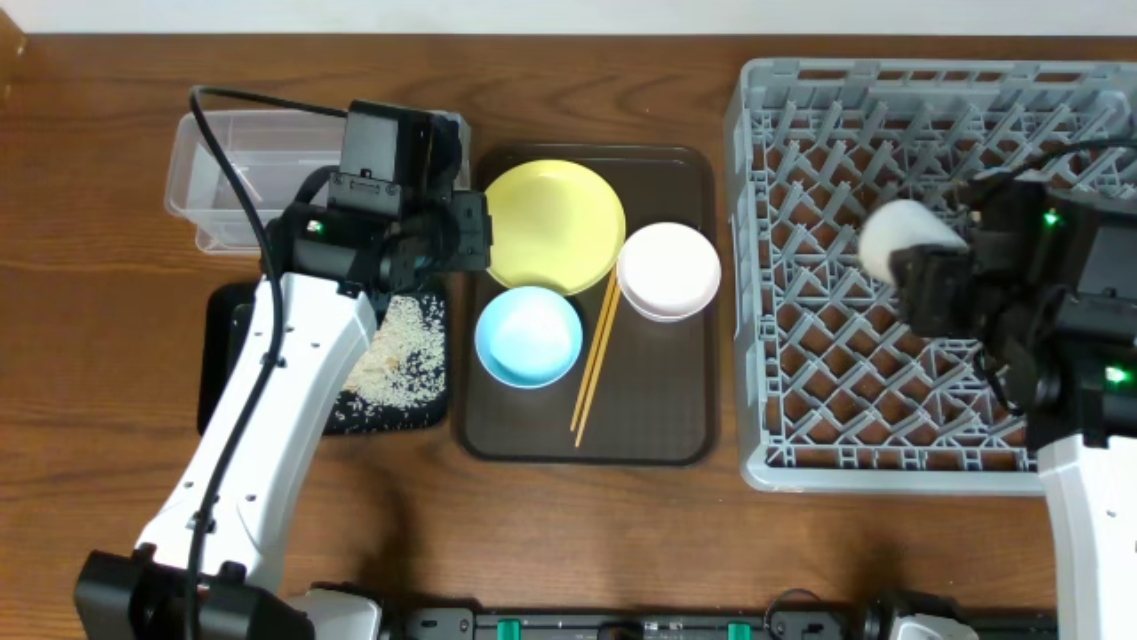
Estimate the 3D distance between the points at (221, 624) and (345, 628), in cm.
25.7
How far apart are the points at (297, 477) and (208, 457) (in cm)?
5.1
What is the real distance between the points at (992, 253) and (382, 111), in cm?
46.5
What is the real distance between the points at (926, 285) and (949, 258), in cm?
2.5
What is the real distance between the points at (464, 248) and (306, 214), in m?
0.18
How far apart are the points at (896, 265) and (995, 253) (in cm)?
9.2
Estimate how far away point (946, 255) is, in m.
0.63
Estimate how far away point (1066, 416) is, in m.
0.46
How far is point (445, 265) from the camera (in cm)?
68.2
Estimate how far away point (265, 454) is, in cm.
43.6
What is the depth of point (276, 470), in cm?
43.6
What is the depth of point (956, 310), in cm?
61.4
